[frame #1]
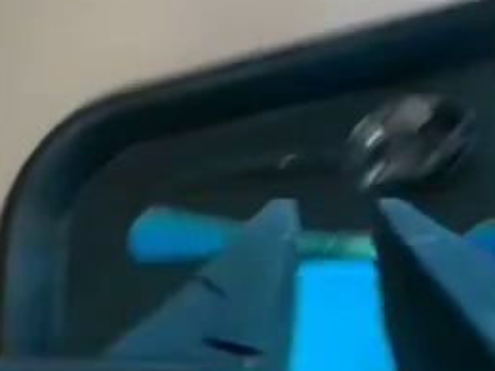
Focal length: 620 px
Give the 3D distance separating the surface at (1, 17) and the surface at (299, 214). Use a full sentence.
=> Going straight from the surface at (1, 17) to the surface at (299, 214) covers 9 in.
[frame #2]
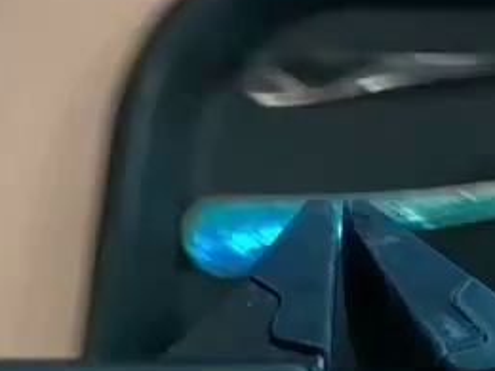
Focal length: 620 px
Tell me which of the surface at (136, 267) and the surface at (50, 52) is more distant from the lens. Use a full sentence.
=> Of the surface at (136, 267) and the surface at (50, 52), the one farther from the camera is the surface at (50, 52).
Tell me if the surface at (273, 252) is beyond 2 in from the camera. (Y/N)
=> Y
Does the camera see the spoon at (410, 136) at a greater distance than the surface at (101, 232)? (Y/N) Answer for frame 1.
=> N
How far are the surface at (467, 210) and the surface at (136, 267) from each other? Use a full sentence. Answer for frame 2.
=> The direct distance between the surface at (467, 210) and the surface at (136, 267) works out to 4 in.
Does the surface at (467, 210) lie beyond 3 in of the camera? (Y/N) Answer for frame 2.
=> Y
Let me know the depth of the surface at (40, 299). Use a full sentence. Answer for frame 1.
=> The camera depth at the surface at (40, 299) is 12 in.
